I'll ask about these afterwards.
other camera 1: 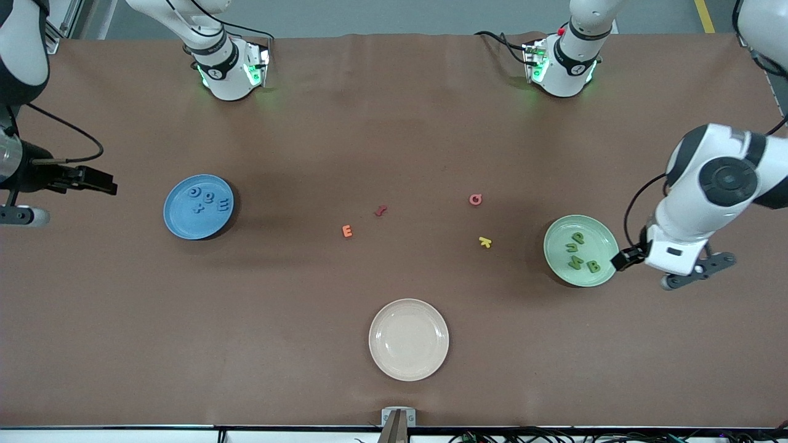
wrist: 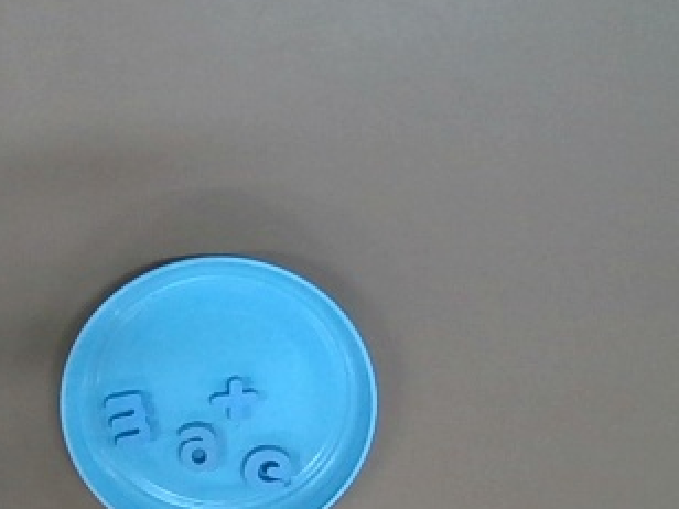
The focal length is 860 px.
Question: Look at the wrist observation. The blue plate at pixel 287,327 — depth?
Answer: 21.1 inches

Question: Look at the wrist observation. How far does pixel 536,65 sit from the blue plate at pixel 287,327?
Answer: 8.5 inches

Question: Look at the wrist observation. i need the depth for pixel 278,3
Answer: 19.5 inches

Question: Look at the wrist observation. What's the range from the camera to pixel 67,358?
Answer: 20.7 inches

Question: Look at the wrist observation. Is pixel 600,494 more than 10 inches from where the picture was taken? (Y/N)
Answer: Y

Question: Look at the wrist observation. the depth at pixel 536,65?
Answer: 20.7 inches

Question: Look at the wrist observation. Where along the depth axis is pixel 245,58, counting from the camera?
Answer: 19.7 inches

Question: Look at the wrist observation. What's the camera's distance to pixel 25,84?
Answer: 19.1 inches

